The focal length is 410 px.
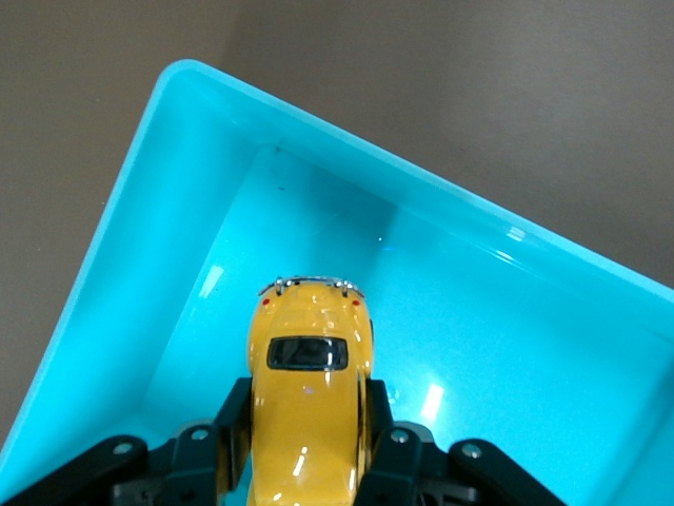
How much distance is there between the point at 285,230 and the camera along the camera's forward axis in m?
0.270

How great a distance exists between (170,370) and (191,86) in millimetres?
194

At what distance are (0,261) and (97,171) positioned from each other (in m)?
0.106

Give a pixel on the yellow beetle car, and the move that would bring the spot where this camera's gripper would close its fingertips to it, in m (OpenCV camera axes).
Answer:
(309, 375), offset (0.001, -0.020, -0.031)

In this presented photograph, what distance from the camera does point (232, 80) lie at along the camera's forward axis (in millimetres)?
174

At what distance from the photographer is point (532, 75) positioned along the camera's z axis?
0.799ft

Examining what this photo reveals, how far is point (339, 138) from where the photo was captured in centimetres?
17.0

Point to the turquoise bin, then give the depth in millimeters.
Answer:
(127,264), 209 millimeters

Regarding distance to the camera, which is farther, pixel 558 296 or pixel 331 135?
pixel 558 296

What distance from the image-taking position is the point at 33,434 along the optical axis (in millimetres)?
196

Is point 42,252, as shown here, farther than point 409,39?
Yes

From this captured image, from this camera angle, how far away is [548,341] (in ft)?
0.818

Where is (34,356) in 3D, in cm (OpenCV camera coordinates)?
(-23.0, 7.7, 30.4)

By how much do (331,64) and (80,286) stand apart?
192 millimetres

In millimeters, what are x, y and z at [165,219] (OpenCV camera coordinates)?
(-95, -19, 223)

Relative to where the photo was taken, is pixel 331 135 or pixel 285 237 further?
pixel 285 237

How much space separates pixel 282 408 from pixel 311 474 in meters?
0.022

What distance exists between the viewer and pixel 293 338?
0.452 feet

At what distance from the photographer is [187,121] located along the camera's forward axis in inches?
7.95
